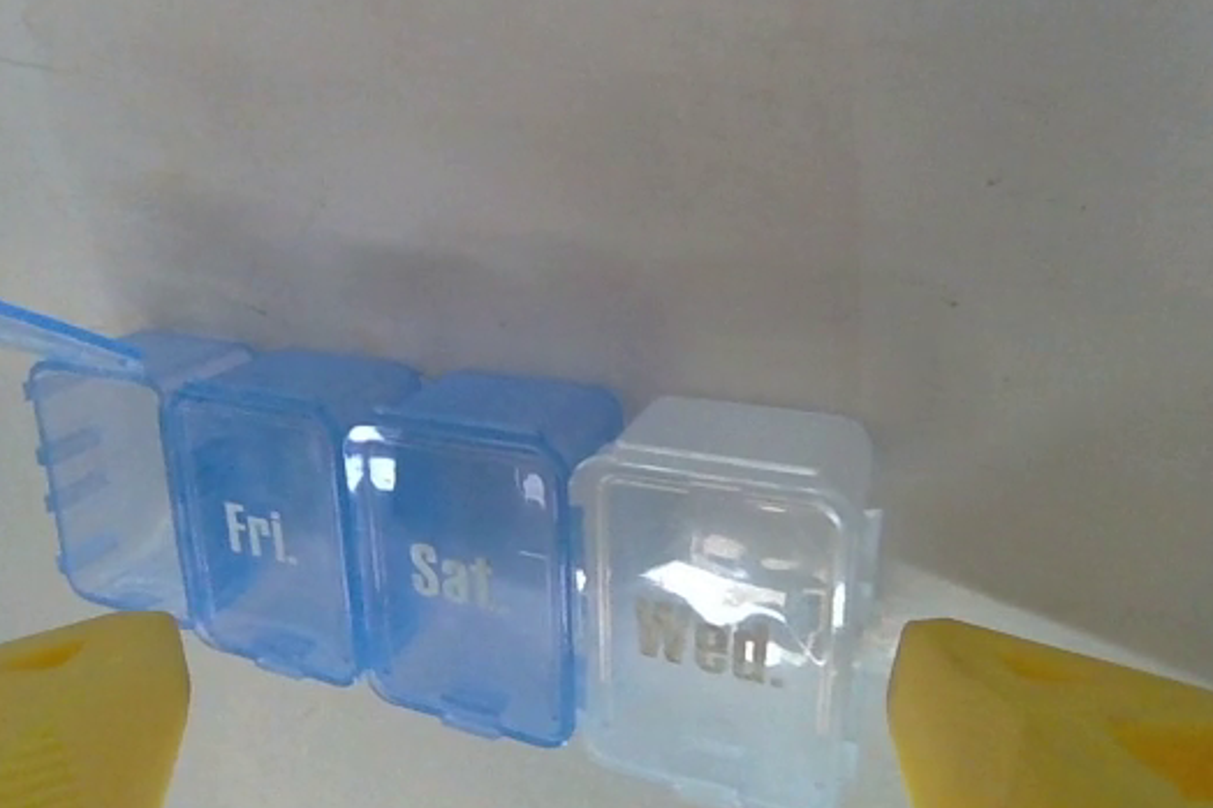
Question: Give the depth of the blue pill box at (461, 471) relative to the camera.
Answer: 10.2 centimetres

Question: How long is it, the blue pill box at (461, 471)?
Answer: 4.3 centimetres

